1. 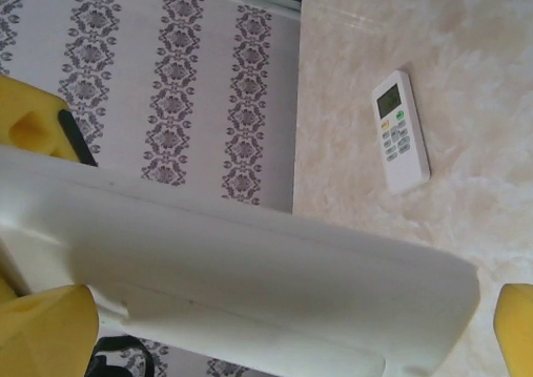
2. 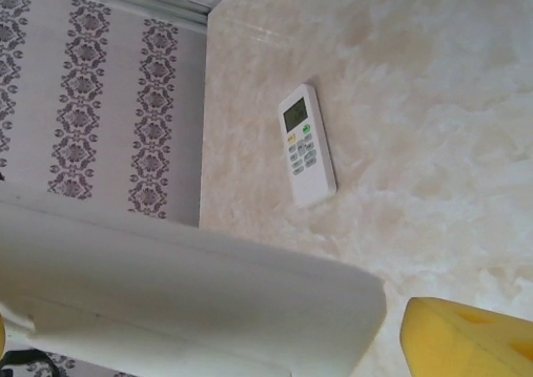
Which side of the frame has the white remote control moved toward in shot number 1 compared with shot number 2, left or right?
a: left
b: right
b: right
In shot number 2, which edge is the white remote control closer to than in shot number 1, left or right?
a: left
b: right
a: left
